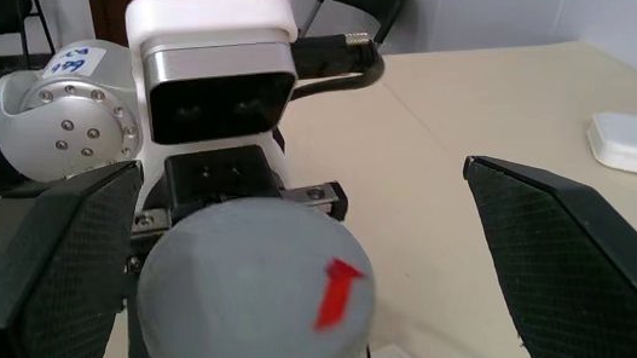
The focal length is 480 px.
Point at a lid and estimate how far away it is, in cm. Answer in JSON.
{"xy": [250, 284], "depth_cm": 8.3}
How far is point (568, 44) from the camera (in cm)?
78.4
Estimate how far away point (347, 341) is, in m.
0.078
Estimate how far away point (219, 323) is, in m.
0.079
